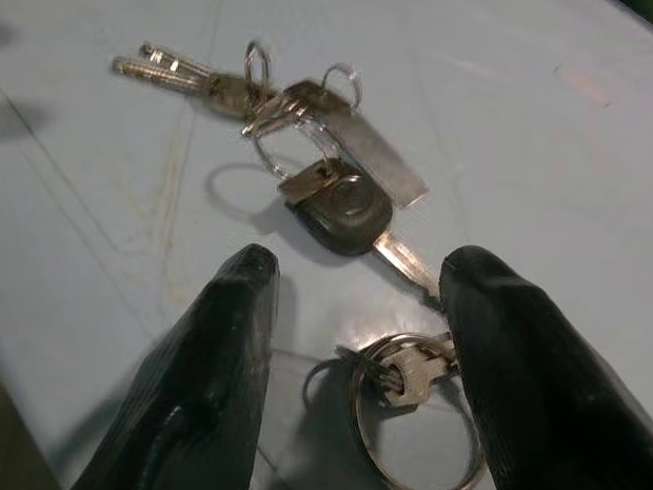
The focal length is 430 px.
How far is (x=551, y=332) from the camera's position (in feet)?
0.22

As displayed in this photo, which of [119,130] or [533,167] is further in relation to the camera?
[533,167]

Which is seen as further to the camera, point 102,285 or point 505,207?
point 505,207

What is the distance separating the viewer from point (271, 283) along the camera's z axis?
10.4 centimetres

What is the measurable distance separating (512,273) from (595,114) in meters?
0.25

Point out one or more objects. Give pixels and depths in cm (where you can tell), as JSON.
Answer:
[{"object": "loose ring", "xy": [413, 417]}, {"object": "black-headed key", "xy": [344, 211], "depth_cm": 13.2}]

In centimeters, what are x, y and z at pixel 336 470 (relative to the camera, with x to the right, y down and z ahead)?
(0.2, 5.2, 9.9)

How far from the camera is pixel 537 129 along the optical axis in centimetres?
23.1

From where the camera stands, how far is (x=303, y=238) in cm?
13.3

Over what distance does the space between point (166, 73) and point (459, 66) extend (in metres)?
0.17

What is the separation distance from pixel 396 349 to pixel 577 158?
177 millimetres

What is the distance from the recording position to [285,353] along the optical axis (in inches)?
4.35

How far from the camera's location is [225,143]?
0.14 metres

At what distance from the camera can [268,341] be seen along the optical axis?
102 mm

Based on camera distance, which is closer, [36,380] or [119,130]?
[36,380]

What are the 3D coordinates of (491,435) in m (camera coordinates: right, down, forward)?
(0.032, 0.036, 0.082)

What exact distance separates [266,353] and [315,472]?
0.094 feet

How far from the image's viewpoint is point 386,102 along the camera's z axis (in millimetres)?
188
